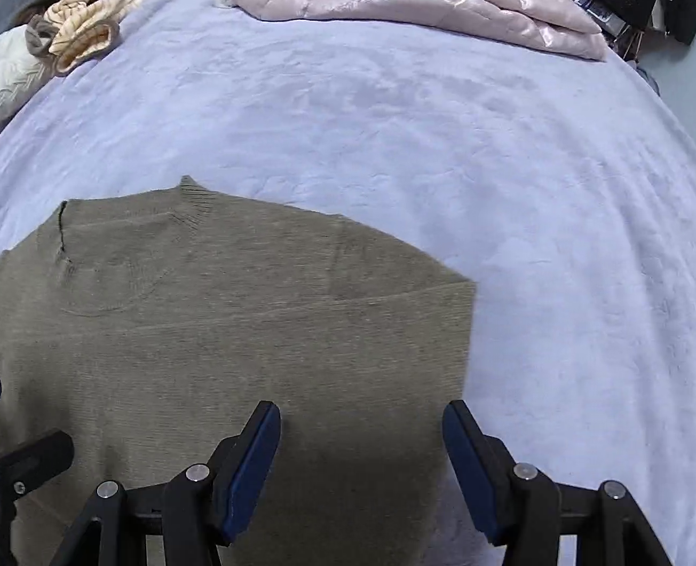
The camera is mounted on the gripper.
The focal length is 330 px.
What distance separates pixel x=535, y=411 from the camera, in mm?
Close to 144 mm.
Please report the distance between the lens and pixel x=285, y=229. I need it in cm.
Looks like 17.8 cm.
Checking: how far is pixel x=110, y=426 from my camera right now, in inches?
Roughly 5.2 in.
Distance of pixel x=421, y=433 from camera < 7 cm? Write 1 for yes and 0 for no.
0
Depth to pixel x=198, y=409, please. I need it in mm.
Pixel x=198, y=409 sits about 140 mm away.
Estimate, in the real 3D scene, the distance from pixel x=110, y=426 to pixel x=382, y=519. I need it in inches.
Roughly 6.0 in in a straight line.
